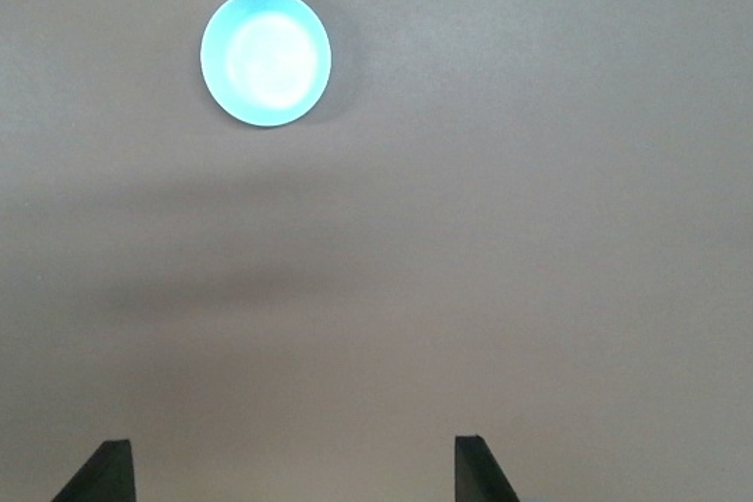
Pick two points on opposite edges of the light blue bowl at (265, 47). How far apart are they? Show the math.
Real size ≈ 12.4 cm
Edges: (207, 86), (324, 28)
Apparent size = √((324 - 207)² + (86 - 28)²) = 131 px
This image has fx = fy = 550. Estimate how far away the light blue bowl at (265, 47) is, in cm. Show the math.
Depth = focal length · real size / apparent size = 550 · 12.4 / 131 = 52.1 cm
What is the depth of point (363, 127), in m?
0.552
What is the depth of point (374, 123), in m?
0.551
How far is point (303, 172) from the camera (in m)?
0.564
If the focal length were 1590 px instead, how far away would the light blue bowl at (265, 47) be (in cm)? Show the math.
Depth = focal length · real size / apparent size = 1590 · 12.4 / 131 = 150.5 cm
